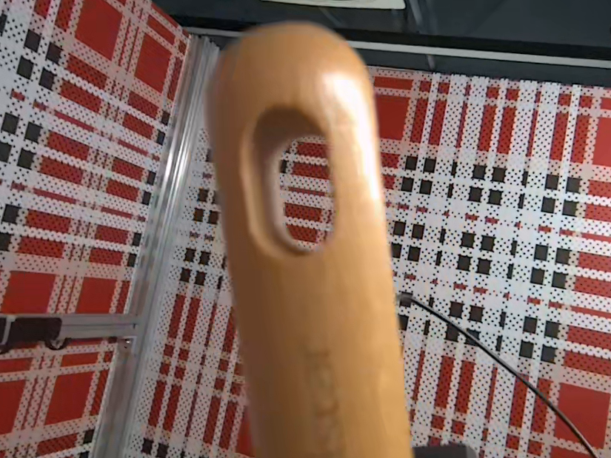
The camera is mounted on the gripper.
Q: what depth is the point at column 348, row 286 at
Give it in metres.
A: About 0.062 m.
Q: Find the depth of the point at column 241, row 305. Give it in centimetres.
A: About 6.6 cm.
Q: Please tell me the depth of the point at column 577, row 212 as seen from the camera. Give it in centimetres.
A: About 67.6 cm.
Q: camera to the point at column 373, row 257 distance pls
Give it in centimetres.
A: About 6.3 cm.
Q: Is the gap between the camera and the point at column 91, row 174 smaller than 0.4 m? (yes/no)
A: No.
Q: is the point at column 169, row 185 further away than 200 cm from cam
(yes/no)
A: No.
